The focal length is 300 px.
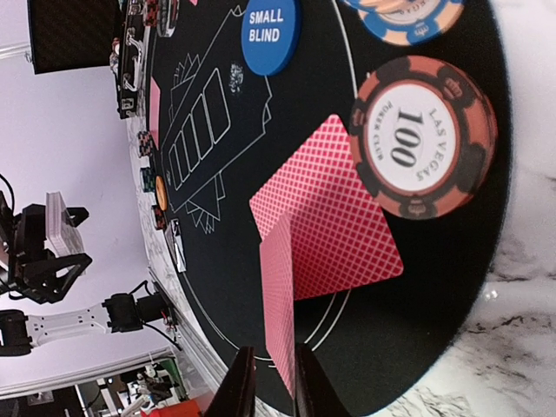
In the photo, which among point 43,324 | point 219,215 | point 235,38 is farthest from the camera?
point 43,324

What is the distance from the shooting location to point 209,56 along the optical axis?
193 millimetres

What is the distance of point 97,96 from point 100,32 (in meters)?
0.24

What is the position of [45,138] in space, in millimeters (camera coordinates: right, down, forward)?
(-641, -192, 673)

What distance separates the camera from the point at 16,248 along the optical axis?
25.2cm

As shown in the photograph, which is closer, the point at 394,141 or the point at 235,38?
the point at 394,141

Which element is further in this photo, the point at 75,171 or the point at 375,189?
the point at 75,171

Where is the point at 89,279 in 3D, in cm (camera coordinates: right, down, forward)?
(-54.7, 22.0, 77.3)

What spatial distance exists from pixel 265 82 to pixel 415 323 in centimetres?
12.7

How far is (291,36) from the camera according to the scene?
0.11m

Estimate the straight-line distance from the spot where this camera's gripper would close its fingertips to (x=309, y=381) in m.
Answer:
0.03

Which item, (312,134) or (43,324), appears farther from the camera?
(43,324)

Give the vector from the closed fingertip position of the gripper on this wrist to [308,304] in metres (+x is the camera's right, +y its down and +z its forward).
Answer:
(0.018, -0.002, 0.051)

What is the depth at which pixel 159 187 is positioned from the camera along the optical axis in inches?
15.87

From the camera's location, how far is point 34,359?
0.64 m

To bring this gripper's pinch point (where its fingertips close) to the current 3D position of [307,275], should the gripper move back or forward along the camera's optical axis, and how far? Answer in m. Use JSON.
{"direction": "forward", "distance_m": 0.046}

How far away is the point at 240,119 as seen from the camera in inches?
6.73

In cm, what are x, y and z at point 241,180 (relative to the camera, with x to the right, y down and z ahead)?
(-1.8, -1.6, 18.2)

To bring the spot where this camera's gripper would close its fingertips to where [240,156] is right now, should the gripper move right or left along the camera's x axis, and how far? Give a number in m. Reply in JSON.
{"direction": "left", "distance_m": 0.020}

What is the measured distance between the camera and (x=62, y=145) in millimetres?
699

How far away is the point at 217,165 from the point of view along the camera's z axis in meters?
0.21

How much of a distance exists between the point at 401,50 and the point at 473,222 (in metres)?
0.06

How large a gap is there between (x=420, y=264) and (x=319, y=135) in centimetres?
6.3

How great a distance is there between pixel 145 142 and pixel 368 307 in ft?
1.32

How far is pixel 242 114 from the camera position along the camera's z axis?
16.7cm

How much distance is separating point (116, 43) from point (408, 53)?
2.263 ft

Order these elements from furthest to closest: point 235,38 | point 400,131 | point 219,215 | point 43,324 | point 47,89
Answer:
point 47,89 > point 43,324 > point 219,215 > point 235,38 > point 400,131
